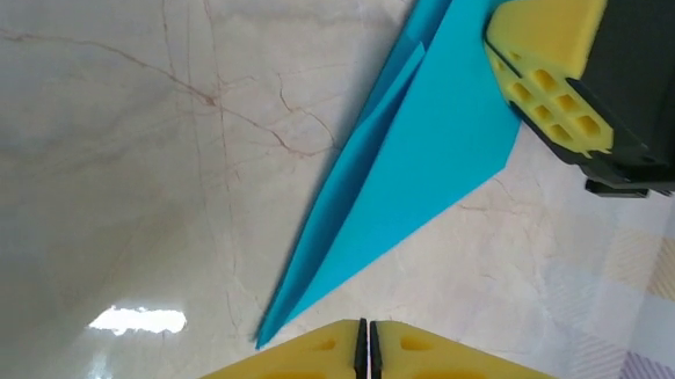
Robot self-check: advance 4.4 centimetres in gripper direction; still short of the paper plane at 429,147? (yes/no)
yes
